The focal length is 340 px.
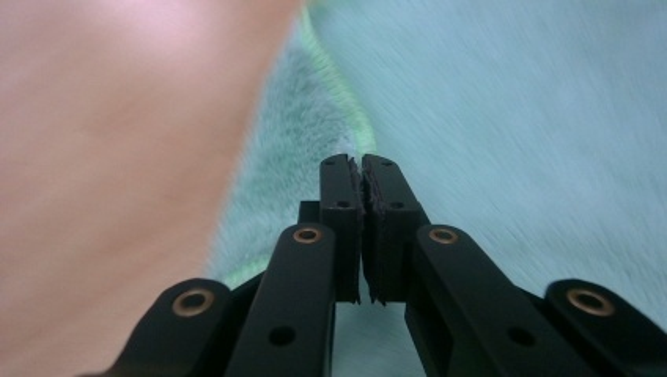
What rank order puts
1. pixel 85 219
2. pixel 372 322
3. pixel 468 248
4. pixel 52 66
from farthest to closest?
1. pixel 52 66
2. pixel 85 219
3. pixel 372 322
4. pixel 468 248

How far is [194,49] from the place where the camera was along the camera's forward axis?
0.532 feet

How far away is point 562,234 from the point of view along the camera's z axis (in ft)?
0.396

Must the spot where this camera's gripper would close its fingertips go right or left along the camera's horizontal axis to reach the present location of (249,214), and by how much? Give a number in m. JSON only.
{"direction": "left", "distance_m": 0.039}

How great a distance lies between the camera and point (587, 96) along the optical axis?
14.0 cm

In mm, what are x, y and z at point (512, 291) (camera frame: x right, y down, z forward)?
(31, 18, 60)

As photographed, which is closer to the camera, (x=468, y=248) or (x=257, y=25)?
(x=468, y=248)

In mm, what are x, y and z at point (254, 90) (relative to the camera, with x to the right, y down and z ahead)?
(-35, -44, 152)

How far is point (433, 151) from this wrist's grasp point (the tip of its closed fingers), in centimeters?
4.2

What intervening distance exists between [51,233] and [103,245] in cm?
2.3

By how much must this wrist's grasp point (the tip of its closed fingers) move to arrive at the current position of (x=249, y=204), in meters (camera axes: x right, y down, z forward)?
(-0.040, 0.004, 0.010)

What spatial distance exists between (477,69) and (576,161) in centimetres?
5.5

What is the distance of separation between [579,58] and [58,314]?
0.231 meters

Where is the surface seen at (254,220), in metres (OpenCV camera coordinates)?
(-0.027, 0.011, 0.116)

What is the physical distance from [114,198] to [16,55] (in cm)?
10.1

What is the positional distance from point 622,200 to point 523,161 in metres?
0.036

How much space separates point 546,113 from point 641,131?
0.035 metres

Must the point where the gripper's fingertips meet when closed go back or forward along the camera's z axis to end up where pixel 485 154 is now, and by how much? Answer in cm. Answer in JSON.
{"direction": "forward", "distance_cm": 2.2}

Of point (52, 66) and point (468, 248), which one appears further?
point (52, 66)

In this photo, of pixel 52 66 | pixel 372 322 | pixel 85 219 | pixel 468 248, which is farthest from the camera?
pixel 52 66

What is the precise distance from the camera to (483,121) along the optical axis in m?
0.139

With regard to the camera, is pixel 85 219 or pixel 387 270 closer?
pixel 387 270

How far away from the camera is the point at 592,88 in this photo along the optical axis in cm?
14.2

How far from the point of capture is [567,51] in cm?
14.9

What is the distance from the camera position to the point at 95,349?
11.7 cm

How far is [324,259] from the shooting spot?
0.069 m

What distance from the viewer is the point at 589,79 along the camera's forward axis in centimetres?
14.3
